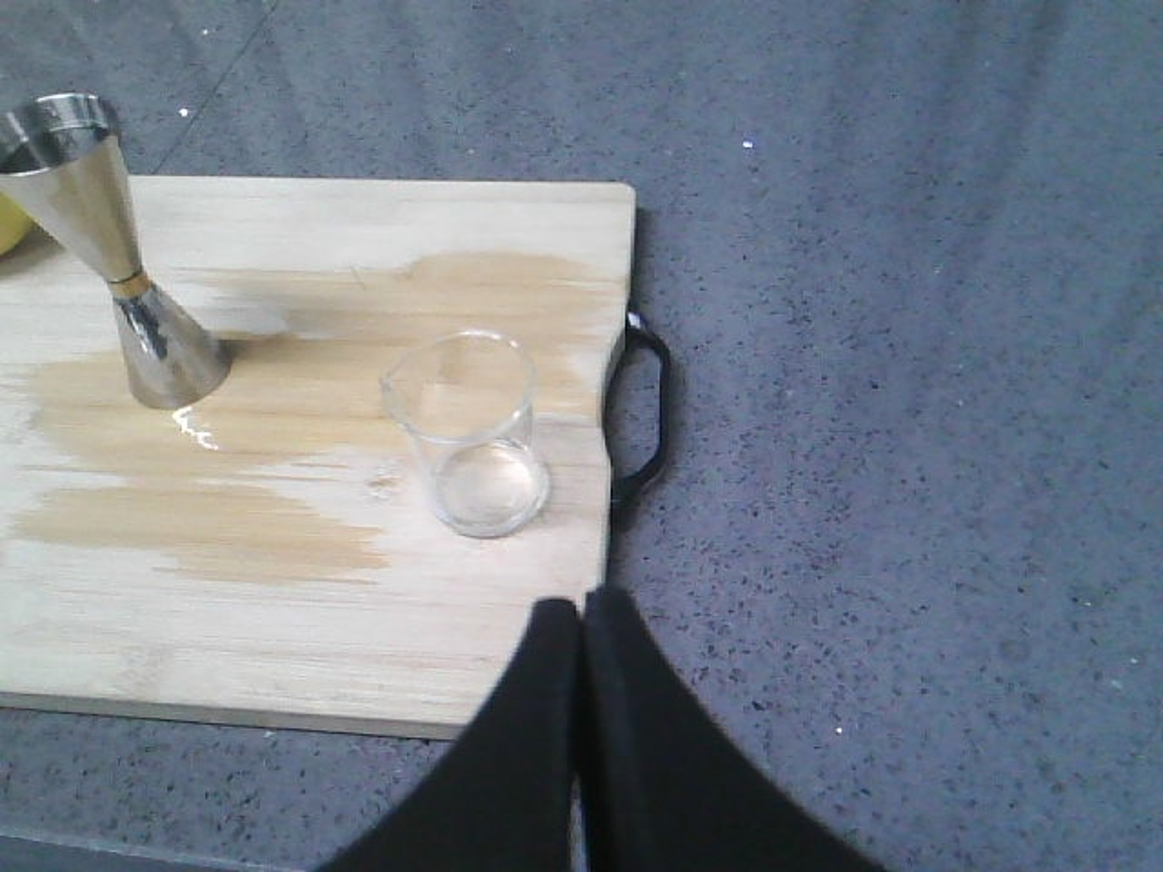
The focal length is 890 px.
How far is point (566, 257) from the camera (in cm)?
40.9
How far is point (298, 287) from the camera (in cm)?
40.5
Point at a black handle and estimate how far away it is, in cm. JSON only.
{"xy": [640, 409], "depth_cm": 37.0}
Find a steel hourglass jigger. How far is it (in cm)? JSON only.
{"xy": [115, 247], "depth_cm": 31.3}
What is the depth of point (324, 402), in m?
0.360
